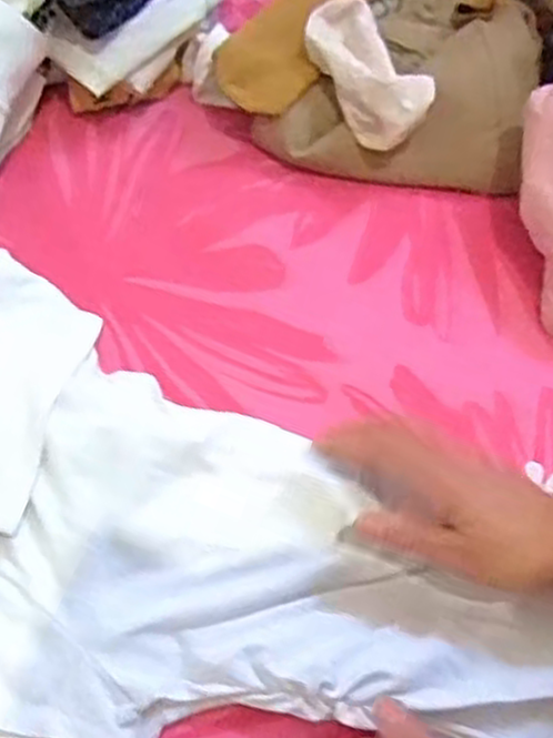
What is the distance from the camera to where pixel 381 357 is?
1.869ft

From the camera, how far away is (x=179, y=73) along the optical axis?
682mm

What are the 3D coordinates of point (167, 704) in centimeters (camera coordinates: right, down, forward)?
(-6.2, 19.0, 45.7)

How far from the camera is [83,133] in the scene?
2.156 ft

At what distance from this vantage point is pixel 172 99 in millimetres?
677

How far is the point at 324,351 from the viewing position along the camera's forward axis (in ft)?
1.875

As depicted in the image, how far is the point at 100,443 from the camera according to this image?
494mm

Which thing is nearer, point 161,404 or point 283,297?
point 161,404

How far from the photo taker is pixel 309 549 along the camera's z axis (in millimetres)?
500

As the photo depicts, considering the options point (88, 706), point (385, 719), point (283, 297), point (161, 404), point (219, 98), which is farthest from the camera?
point (219, 98)

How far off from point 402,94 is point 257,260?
147 mm

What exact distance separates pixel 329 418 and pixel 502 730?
217mm

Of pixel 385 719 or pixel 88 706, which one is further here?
pixel 88 706

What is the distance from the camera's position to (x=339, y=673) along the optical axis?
17.65 inches

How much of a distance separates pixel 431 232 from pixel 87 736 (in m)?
0.407

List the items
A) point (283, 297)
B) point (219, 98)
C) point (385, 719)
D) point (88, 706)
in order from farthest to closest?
point (219, 98) > point (283, 297) > point (88, 706) > point (385, 719)

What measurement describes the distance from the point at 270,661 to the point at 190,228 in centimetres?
31.4

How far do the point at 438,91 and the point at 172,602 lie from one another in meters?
0.397

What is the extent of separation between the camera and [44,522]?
1.629ft

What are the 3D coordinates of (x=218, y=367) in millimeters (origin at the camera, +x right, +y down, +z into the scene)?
(-39, 0, 566)

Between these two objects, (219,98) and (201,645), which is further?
(219,98)

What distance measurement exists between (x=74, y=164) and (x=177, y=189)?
7.7 centimetres

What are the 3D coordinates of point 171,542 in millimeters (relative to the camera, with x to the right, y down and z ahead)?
(-63, 104, 497)
